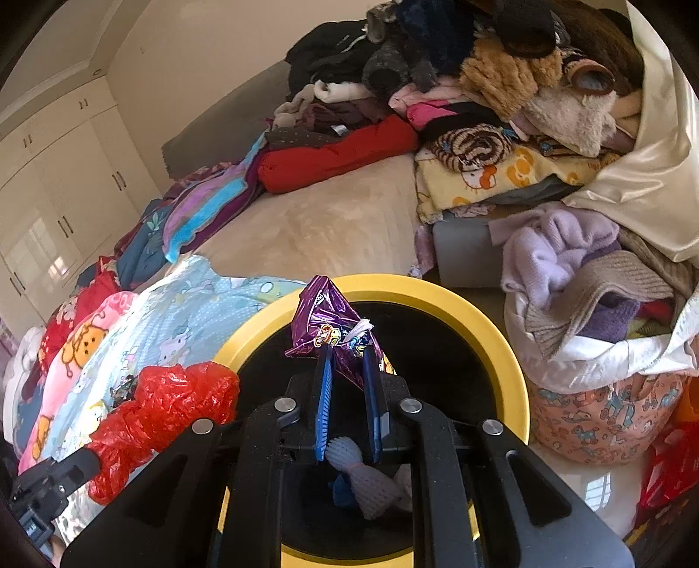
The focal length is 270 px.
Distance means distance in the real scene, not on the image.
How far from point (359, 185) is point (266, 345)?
48.6cm

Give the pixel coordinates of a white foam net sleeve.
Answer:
(371, 481)

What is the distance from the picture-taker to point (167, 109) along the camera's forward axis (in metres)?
1.63

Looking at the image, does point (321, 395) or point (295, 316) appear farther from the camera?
point (295, 316)

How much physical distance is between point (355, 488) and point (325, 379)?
12.00 inches

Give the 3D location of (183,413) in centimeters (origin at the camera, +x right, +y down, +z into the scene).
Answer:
(-8.9, 6.9, 11.4)

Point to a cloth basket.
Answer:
(603,420)

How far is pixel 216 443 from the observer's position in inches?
2.43

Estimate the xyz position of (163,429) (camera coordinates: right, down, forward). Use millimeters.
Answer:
(-102, 79, 107)

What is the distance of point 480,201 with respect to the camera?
0.64 meters

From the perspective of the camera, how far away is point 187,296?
47.3cm

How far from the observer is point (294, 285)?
1.311ft

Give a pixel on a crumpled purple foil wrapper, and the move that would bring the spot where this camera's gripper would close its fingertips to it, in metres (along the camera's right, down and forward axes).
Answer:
(326, 323), offset (-0.012, -0.017, 0.009)

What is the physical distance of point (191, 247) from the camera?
73.6cm

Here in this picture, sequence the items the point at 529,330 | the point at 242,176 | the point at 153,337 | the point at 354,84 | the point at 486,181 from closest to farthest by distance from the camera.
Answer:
the point at 529,330, the point at 153,337, the point at 486,181, the point at 354,84, the point at 242,176

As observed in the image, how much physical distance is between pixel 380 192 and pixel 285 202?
0.29 metres

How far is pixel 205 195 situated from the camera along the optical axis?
774 mm

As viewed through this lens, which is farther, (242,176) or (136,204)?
(136,204)

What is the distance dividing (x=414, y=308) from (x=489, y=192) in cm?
54.2

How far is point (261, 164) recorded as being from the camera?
78.8 cm
